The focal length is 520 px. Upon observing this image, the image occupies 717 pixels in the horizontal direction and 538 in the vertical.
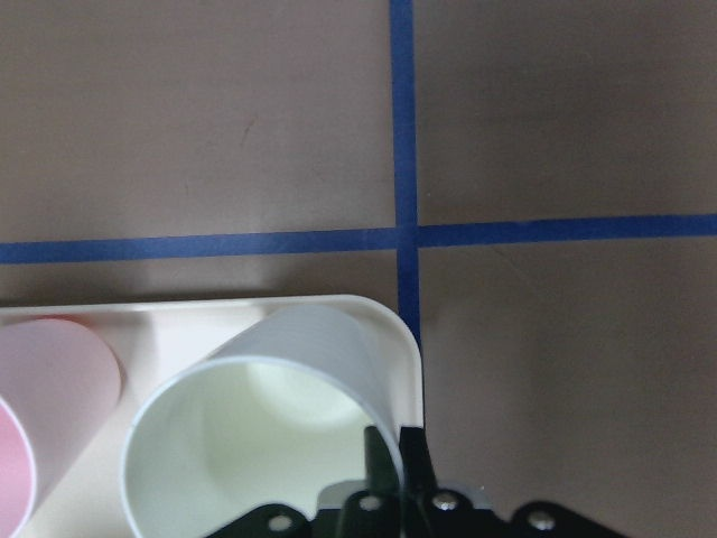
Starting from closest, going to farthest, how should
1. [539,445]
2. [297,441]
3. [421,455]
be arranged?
[421,455]
[297,441]
[539,445]

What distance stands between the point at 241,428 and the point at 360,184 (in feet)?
0.39

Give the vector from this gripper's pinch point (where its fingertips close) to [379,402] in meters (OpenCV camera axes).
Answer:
(-0.007, -0.019, -0.009)

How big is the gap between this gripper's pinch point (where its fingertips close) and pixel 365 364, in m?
0.03

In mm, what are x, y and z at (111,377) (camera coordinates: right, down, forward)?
(-117, 51, 241)

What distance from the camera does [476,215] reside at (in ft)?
0.80

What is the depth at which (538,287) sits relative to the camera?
0.25 metres

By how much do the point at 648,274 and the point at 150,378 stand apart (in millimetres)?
246

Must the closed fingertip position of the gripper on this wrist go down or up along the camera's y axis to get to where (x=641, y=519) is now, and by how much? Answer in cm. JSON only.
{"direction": "down", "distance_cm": 7.2}

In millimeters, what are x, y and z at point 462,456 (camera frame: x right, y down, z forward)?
(50, 95, 263)

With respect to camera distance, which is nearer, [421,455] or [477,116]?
[421,455]

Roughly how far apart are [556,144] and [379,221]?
0.290ft

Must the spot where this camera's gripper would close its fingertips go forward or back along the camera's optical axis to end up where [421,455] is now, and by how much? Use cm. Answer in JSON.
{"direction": "back", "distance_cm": 2.2}

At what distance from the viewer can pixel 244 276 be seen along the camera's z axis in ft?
0.82

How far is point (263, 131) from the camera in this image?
0.779 ft

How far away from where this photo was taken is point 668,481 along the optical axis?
10.37 inches

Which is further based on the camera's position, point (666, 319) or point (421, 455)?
point (666, 319)

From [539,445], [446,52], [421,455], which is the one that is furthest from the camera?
[539,445]

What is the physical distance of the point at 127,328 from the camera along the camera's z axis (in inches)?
9.87

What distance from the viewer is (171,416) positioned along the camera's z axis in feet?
0.53

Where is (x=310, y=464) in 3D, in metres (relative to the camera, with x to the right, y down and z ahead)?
(-0.020, 0.074, 0.196)

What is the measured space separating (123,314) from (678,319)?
0.878 feet

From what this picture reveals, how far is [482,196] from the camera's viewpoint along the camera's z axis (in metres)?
0.24

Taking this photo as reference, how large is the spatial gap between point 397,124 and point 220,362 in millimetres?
144

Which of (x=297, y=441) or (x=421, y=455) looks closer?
(x=421, y=455)

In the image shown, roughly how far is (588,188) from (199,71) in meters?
0.19

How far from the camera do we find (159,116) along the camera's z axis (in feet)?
0.78
